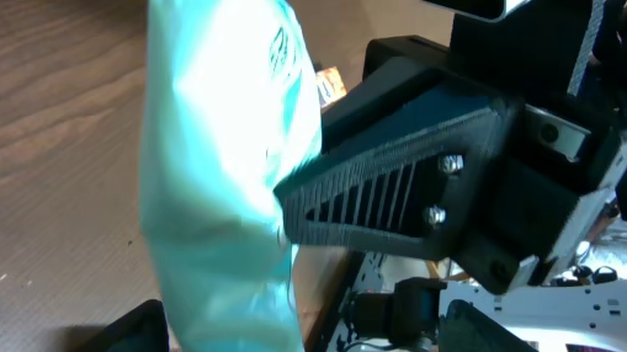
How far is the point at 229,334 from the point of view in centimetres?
9.5

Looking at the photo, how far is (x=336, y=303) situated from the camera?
1.900 feet

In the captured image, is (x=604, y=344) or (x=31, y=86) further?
(x=604, y=344)

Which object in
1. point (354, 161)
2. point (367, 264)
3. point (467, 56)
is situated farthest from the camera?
point (367, 264)

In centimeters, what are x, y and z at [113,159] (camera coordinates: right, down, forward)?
(-18.5, -1.5, 36.5)

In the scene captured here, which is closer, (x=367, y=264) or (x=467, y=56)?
(x=467, y=56)

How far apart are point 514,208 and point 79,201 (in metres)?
0.332

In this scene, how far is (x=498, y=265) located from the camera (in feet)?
0.462

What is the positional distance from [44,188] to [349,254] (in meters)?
0.446

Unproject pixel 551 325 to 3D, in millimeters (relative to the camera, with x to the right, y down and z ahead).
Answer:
(241, 152, 407)

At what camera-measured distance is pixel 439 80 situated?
141mm

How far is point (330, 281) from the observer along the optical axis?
596 millimetres

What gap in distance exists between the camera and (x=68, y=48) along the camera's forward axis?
0.349 m

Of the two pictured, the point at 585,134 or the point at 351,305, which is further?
the point at 351,305

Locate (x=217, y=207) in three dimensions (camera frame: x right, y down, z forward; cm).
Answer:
(-2.2, 0.7, 9.0)

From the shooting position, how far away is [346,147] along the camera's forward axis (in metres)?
0.117

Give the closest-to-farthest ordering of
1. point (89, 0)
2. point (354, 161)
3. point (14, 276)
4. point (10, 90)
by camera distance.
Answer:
point (354, 161)
point (14, 276)
point (10, 90)
point (89, 0)

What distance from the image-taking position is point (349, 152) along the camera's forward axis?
115mm

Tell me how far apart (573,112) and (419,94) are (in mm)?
47

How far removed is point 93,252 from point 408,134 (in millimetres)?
318

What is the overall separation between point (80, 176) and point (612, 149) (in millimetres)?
363

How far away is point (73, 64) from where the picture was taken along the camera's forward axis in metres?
0.351

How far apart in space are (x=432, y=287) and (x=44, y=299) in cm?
40.7
